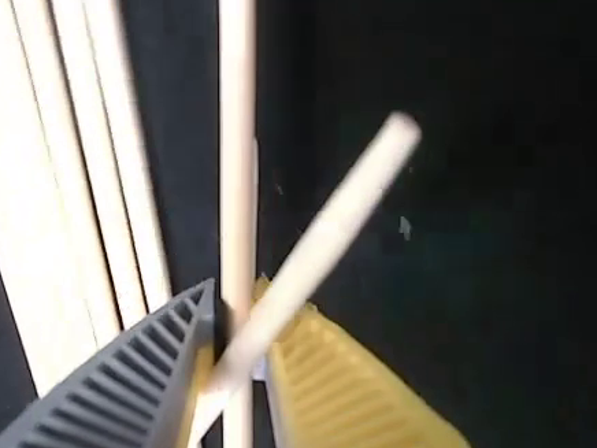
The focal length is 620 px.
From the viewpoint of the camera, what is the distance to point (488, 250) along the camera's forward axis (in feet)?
0.456

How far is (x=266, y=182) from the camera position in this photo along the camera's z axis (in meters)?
0.131

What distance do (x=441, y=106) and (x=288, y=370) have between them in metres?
0.059

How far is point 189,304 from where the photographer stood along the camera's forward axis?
0.120 meters

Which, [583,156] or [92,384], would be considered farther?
[583,156]

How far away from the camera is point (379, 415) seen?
0.096 m

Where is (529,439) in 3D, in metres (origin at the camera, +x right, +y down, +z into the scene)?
(0.058, 0.054, 0.163)

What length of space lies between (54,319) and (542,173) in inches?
4.45

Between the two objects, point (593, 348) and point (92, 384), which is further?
point (593, 348)

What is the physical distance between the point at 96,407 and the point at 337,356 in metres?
0.042

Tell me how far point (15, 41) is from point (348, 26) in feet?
0.214

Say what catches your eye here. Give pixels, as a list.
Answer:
- chopstick (341, 213)

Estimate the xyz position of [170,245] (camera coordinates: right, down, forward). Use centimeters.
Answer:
(-2.8, 0.5, 13.7)

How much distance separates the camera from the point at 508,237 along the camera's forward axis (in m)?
0.138

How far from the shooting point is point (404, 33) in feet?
0.390

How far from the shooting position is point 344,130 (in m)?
0.126

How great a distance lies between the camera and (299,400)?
0.337 feet

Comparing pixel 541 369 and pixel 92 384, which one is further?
pixel 541 369
